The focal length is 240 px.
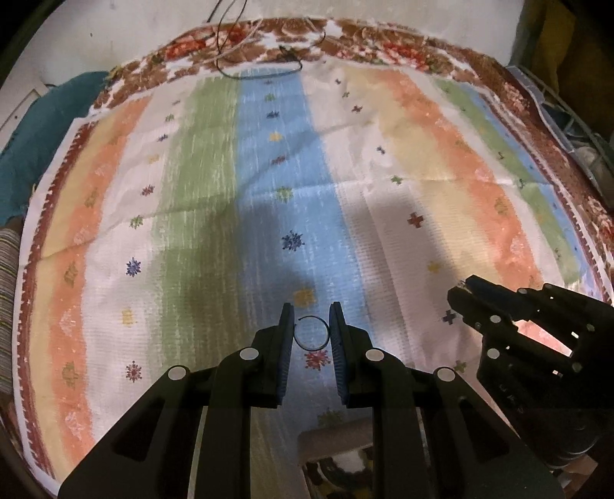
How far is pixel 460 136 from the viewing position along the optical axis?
1.165ft

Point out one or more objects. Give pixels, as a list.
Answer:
- thin dark ring [312, 333]

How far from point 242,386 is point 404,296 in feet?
0.641

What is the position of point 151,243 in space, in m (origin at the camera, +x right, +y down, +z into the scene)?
(-0.183, -0.011, 0.226)

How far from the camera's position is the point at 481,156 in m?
0.335

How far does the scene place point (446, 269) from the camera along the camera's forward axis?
0.761 ft

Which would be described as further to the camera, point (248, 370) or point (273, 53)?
point (273, 53)

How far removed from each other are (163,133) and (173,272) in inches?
10.46

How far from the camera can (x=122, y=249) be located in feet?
0.718

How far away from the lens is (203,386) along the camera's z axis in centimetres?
6.3

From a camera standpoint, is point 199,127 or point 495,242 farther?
point 199,127

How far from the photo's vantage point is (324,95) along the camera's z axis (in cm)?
36.1

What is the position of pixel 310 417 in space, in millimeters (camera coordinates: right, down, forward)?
(-1, 143, 170)

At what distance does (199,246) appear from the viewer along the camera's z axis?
0.758ft

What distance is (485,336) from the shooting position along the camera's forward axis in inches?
3.84

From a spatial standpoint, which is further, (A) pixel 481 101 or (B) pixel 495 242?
(A) pixel 481 101

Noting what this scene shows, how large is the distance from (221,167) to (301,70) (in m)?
0.334

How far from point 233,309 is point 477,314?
0.198 metres
